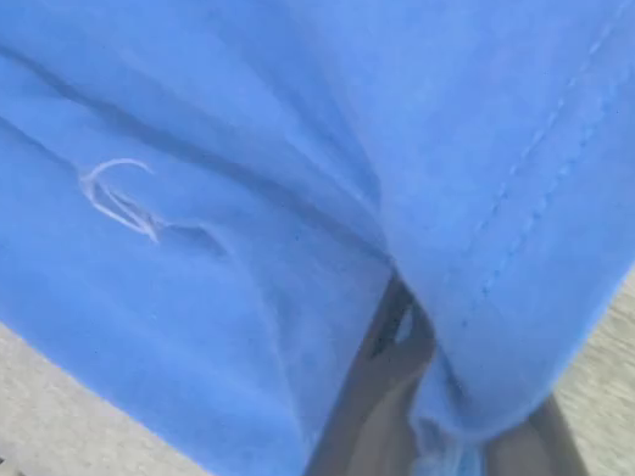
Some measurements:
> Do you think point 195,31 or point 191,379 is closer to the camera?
Point 195,31.
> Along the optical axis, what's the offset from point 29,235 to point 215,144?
-2.2 centimetres.
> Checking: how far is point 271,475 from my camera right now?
14.5 centimetres.
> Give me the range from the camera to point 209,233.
13.7 centimetres.
